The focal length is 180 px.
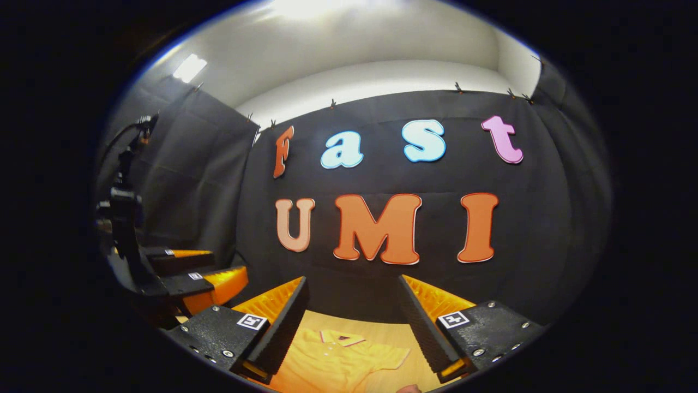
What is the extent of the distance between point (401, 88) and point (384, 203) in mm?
903

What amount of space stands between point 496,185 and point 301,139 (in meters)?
1.009

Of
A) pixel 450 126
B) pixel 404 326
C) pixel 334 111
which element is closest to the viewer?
pixel 404 326

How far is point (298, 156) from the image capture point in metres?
0.897

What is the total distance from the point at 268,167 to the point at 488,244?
115.9 cm

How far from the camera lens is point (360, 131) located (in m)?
0.802

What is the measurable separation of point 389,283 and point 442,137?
72.6cm

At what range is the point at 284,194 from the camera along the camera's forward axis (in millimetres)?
867

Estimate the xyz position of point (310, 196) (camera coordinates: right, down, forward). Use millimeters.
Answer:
(-188, -26, 805)

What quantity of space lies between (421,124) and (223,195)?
1.083m

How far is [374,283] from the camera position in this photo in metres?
0.632

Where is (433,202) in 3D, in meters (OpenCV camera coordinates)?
(0.309, 0.007, 0.599)

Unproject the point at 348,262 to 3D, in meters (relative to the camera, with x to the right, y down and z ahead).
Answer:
(-0.008, 0.290, 0.683)

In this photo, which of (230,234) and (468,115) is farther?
(230,234)

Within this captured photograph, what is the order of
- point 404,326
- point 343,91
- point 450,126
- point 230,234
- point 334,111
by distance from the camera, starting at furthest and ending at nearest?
point 343,91 > point 334,111 > point 230,234 > point 450,126 > point 404,326

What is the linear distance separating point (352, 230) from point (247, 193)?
0.626m

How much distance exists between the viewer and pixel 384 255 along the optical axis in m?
0.627

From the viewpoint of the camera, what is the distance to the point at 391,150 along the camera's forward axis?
2.335 ft

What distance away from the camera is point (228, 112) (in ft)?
2.725

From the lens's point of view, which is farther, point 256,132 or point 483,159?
point 256,132

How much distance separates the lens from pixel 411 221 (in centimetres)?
61.3

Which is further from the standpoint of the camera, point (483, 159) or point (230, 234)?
point (230, 234)

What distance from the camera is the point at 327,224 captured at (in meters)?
0.743
